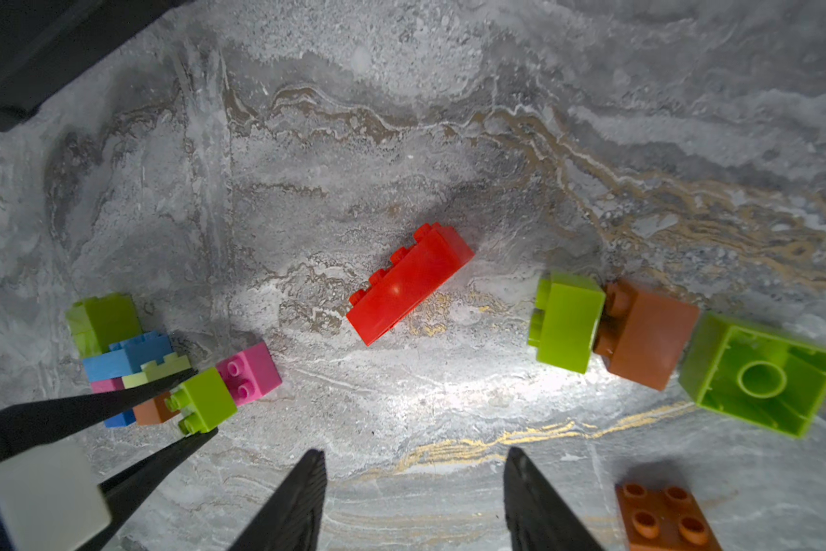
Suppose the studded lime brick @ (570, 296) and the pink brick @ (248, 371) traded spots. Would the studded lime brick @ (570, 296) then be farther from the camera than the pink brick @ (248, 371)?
Yes
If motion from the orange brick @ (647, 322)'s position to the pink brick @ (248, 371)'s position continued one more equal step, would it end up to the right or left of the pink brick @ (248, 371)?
Left
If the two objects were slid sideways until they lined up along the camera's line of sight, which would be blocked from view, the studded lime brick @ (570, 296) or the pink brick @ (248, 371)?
The pink brick
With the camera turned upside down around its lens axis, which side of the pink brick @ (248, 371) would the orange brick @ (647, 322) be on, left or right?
Left
